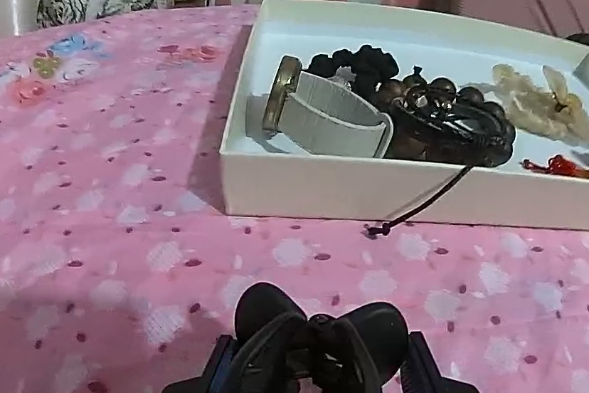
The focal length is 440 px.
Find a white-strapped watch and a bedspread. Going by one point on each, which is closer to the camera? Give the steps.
White-strapped watch: at (328, 119), depth ≈ 19.5 cm
Bedspread: at (12, 251), depth ≈ 16.4 cm
Comparison: 16.4 < 19.5
Closer: bedspread
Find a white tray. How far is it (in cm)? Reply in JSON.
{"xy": [269, 177], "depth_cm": 17.7}
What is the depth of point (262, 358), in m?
0.09
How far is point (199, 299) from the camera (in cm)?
15.8
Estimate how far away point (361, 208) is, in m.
0.19
